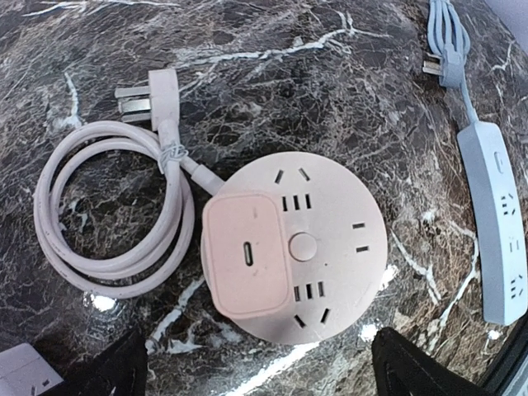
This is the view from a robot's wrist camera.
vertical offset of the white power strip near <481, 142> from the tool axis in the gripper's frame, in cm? Up by 5.7 centimeters.
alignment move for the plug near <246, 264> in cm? Left by 0.6 centimeters; up by 3.1 centimeters.
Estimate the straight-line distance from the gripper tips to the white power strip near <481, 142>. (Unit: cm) About 22.4 centimeters.
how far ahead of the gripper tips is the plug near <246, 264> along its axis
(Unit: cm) About 1.2 centimeters.
